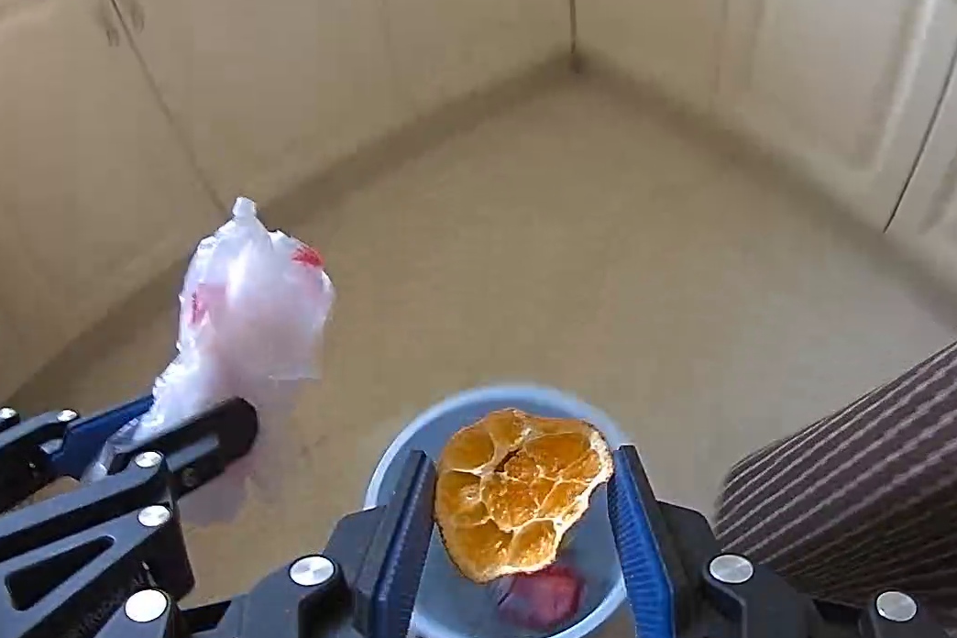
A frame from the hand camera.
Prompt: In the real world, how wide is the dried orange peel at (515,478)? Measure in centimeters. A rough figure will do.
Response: That'd be about 3cm.

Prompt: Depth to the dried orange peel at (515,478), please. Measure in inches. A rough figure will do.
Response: Roughly 5in.

